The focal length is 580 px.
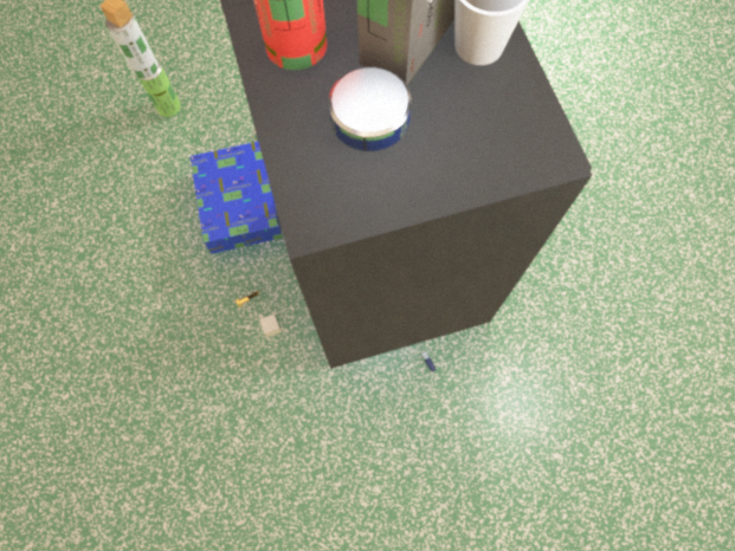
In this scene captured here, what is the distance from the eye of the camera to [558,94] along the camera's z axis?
1298 millimetres

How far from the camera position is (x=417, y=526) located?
3.267 feet

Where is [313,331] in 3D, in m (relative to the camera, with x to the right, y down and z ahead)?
(-0.105, 0.109, 1.117)

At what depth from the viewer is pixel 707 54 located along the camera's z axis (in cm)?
132.9

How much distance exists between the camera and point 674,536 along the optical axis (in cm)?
98.7

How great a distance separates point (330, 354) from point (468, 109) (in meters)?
0.504

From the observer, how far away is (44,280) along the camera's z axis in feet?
3.805

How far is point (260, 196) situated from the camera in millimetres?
1153

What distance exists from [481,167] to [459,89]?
9.9 centimetres

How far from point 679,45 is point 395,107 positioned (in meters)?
1.079

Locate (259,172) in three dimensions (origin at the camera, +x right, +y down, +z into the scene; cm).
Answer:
(-21.9, -21.0, 117.3)

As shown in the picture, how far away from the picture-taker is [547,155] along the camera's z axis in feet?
1.981

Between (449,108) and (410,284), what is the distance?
232mm

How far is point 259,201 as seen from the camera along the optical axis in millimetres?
1149

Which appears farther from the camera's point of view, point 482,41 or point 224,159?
point 224,159

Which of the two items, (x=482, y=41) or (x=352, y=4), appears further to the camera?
(x=352, y=4)

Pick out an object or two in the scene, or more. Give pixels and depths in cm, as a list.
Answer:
- can (134, 47): 108.4 cm
- box (234, 198): 115.3 cm
- cube (116, 11): 101.2 cm

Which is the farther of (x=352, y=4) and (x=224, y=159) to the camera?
(x=224, y=159)
